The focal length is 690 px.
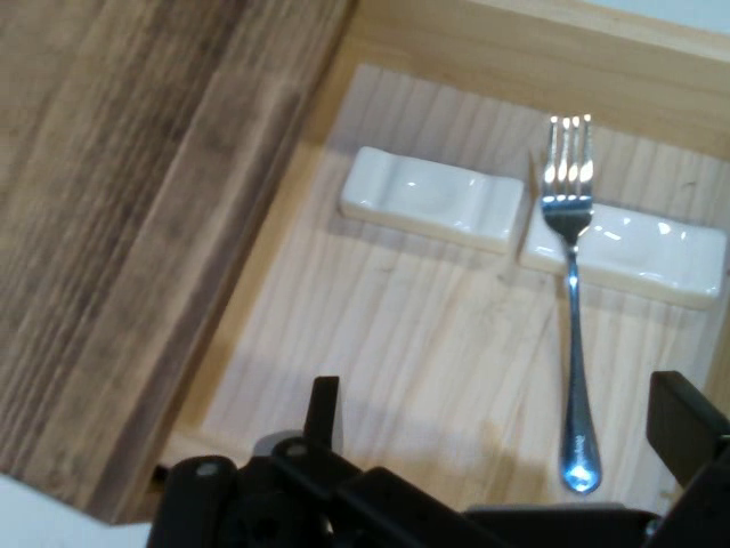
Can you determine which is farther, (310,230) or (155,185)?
(310,230)

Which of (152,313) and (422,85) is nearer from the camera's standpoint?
(152,313)

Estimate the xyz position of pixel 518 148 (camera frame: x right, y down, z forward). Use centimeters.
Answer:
(9.5, -7.8, 43.1)

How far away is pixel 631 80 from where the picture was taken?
376mm

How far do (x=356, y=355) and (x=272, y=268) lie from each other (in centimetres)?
7.8

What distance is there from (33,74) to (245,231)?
15.2cm

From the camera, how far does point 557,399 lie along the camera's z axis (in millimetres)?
386

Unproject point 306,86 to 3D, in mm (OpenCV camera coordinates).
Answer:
(-29, -92, 339)

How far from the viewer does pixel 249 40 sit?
351 mm

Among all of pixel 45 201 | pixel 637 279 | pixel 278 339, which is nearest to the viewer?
pixel 45 201

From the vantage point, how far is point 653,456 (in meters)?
0.373

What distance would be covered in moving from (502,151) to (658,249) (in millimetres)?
110

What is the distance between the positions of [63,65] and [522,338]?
0.291m

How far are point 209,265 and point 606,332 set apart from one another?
22.4 centimetres

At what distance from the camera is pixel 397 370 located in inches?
15.94

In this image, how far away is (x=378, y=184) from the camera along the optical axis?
1.372 feet

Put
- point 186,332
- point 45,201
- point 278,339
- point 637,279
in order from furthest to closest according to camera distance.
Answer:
point 278,339, point 637,279, point 45,201, point 186,332

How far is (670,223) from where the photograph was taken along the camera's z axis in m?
0.387

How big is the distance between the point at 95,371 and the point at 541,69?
0.942 ft

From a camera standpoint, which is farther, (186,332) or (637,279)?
(637,279)

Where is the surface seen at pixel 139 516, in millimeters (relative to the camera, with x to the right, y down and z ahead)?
(-102, 111, 317)

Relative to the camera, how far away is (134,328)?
0.319 m

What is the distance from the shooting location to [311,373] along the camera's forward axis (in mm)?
412
